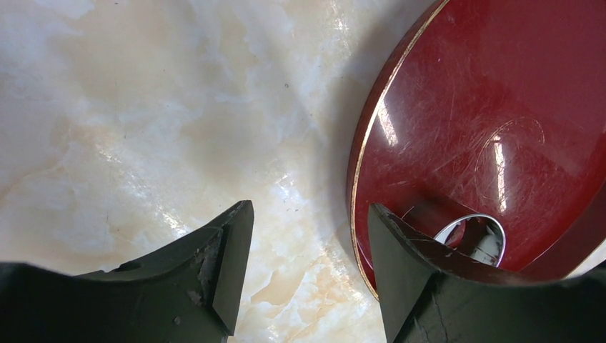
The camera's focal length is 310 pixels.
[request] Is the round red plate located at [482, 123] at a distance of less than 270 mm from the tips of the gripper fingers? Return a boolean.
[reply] true
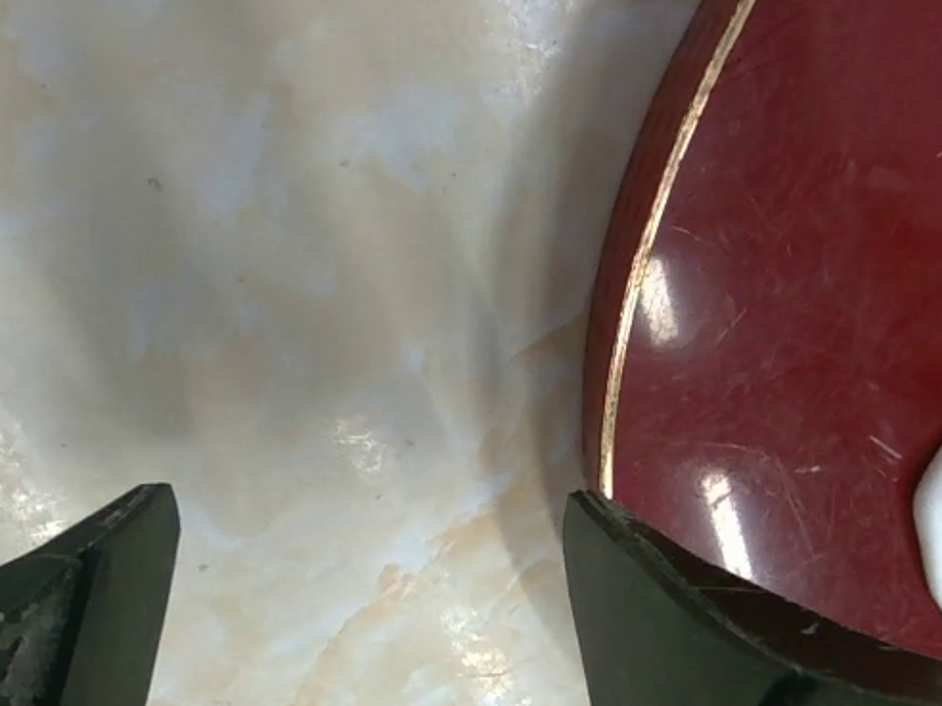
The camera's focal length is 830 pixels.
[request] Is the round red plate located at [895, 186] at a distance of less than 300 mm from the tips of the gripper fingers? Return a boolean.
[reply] true
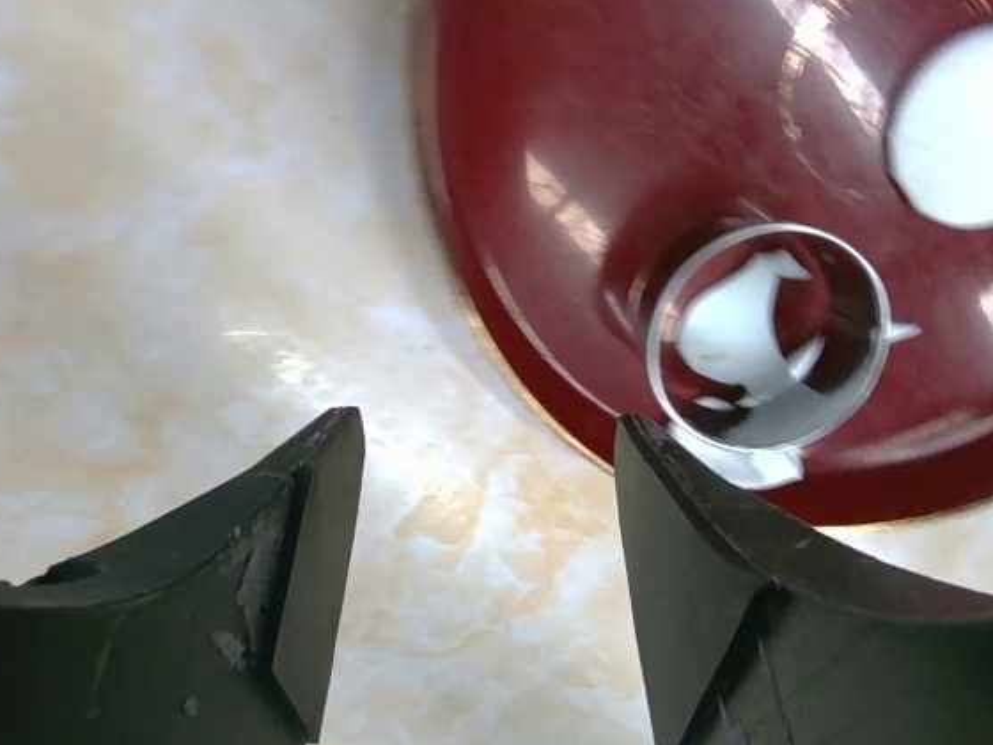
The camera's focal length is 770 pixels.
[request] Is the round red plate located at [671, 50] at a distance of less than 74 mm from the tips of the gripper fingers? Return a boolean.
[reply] false
